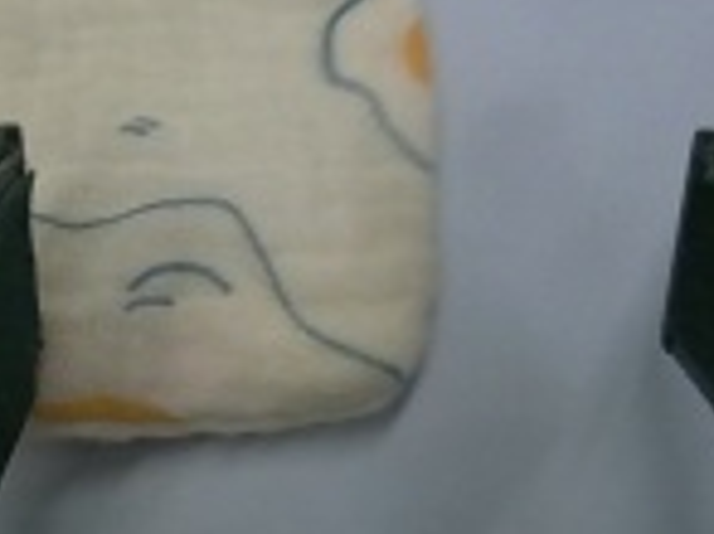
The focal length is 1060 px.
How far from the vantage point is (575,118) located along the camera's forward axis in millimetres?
134

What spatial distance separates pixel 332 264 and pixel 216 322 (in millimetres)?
15

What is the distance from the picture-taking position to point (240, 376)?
119 millimetres

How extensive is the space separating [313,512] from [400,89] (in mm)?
52

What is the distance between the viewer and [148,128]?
12.5 centimetres

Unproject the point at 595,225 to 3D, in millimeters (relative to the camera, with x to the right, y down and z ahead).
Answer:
(29, -5, 131)

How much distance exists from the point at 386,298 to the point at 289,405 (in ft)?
0.055

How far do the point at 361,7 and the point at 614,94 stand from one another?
3.4 centimetres

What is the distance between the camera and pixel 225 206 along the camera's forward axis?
12.4 cm

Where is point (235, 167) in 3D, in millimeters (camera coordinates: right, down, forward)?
(-15, -12, 125)

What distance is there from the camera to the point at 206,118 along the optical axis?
0.415 feet

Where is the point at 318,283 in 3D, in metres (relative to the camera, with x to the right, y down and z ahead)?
(-0.005, 0.002, 0.123)

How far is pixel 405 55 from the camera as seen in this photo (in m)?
0.132

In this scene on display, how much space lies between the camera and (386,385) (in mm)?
122

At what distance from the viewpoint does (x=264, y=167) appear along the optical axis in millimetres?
125

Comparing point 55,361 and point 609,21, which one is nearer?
point 55,361

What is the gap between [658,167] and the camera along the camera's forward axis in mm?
134

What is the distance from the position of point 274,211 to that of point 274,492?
32mm

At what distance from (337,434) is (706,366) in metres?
0.041

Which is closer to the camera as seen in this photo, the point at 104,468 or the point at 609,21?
the point at 104,468
